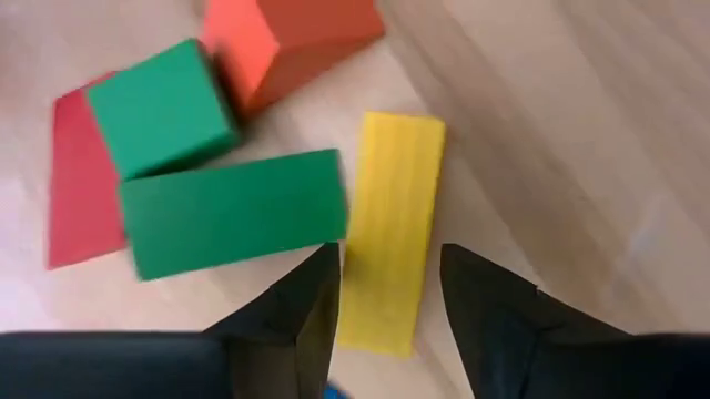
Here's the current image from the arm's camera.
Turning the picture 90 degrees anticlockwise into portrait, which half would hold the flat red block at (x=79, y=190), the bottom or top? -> bottom
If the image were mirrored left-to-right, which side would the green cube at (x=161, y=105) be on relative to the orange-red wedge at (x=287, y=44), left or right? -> right
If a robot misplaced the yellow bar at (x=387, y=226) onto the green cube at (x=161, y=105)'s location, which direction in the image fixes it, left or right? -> right
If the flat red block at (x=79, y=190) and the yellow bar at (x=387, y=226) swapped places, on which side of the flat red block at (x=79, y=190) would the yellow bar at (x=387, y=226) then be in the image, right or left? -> left
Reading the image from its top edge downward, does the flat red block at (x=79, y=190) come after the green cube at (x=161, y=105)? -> yes
